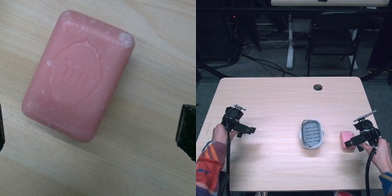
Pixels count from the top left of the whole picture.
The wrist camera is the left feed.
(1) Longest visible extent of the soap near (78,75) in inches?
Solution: 3.0 in
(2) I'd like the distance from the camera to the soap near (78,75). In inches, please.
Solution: 4.4 in
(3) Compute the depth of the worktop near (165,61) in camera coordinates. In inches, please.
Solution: 5.2 in
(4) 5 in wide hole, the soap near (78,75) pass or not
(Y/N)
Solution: Y
